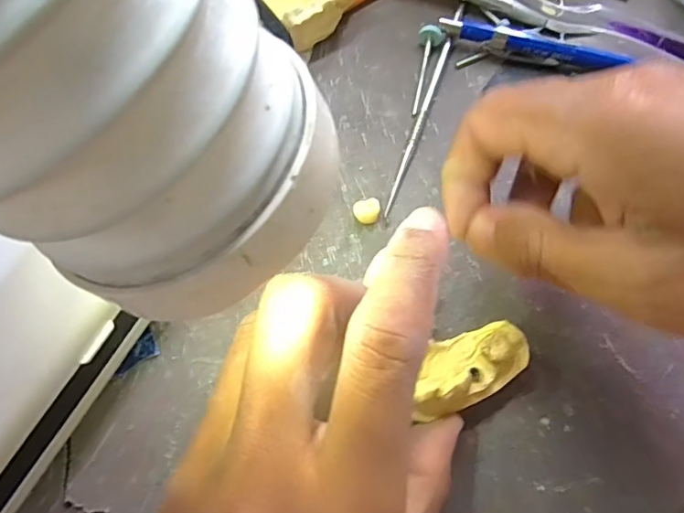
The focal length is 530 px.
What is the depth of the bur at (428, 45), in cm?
24.8
